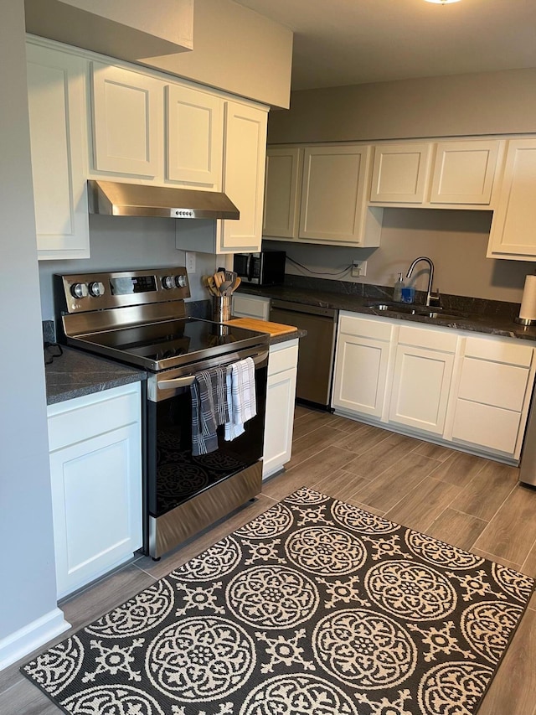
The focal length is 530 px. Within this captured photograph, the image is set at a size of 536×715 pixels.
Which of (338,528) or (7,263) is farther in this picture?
(338,528)

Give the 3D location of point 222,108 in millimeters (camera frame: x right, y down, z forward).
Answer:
(-234, -1278, 2729)

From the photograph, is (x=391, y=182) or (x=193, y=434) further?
(x=391, y=182)

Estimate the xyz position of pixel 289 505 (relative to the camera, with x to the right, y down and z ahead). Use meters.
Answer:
(0.12, 0.81, 2.93)

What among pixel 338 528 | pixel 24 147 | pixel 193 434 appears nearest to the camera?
pixel 24 147

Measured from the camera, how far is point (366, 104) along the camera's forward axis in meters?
3.99

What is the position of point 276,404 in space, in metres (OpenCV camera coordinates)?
(0.05, 0.27, 3.02)

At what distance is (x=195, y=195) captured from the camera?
264 cm

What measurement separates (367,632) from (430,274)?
2.91 m

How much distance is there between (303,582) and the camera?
2.32 metres

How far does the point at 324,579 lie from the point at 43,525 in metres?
1.21

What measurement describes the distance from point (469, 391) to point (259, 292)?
184 centimetres

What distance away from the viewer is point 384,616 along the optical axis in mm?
2148

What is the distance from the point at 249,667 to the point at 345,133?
3.68 m

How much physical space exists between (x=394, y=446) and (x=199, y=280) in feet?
5.93

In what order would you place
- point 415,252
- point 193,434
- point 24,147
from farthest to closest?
point 415,252 > point 193,434 > point 24,147

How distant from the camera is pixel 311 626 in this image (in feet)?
6.78

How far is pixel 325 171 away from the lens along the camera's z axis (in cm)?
430

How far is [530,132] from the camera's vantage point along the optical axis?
337cm

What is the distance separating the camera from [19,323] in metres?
1.66

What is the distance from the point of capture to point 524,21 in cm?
264

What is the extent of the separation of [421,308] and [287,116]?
1.94 meters

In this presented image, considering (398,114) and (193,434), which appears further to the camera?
(398,114)
